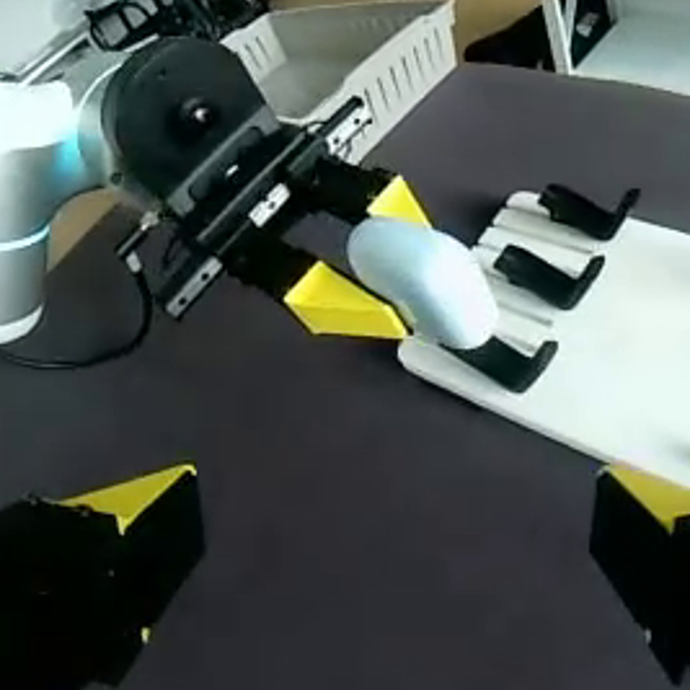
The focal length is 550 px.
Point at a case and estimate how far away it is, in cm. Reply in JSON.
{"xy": [425, 280], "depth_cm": 16.6}
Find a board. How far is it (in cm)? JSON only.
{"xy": [652, 345], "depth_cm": 28.4}
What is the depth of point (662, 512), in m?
0.080
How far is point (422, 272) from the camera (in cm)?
16.6
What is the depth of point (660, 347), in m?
0.280
